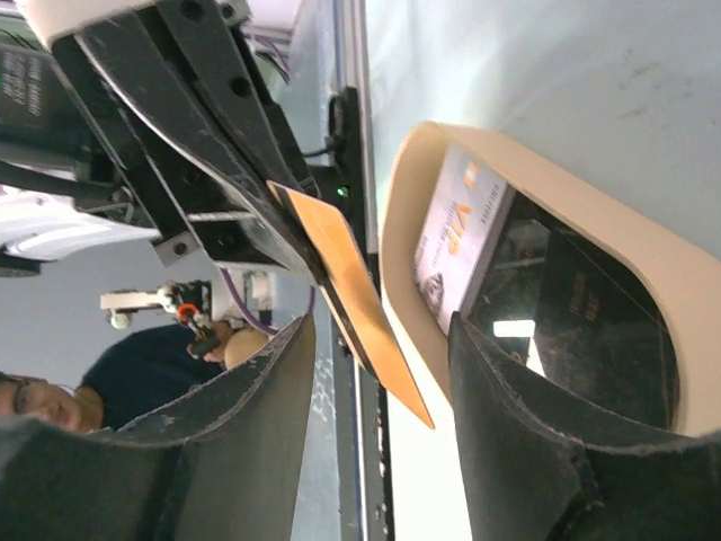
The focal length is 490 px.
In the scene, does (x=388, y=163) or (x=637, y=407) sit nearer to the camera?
(x=637, y=407)

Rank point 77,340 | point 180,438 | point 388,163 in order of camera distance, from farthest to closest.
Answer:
point 77,340 → point 388,163 → point 180,438

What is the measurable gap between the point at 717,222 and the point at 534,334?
0.231 ft

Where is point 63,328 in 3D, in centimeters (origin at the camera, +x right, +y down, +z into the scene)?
(-117.5, 23.0, 197.7)

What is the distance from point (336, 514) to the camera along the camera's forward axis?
50.8 centimetres

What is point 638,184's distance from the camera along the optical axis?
16.4cm

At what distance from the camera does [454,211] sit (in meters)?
0.23

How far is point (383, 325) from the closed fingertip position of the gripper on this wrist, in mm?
13

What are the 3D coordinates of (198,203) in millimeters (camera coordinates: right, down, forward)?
(-66, -27, 202)

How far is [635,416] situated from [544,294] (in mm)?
49

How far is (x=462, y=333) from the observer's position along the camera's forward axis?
0.13 meters

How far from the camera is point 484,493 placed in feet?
0.31

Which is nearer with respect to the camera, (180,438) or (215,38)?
(180,438)

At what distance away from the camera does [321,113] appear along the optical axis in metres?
0.56

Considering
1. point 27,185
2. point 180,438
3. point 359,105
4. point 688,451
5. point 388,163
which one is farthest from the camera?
point 359,105

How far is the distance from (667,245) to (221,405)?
0.411 feet

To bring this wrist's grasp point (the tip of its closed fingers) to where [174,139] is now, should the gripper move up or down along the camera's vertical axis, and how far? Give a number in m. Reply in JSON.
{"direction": "up", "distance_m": 0.063}

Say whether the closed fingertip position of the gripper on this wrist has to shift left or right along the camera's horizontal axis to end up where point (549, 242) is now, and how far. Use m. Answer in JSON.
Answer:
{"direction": "right", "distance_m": 0.061}

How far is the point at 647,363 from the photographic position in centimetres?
14.5

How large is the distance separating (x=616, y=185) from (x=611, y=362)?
0.07 meters

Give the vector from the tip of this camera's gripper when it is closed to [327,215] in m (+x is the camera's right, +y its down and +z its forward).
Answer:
(-0.017, -0.034, 0.004)

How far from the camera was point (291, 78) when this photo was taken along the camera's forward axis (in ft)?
2.31

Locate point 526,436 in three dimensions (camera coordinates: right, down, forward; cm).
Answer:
(2.4, 2.4, 6.9)

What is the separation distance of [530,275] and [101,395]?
1282 millimetres

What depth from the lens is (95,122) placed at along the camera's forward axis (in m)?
0.19

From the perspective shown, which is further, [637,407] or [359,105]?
[359,105]

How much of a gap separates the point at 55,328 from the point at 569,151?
221.4 centimetres
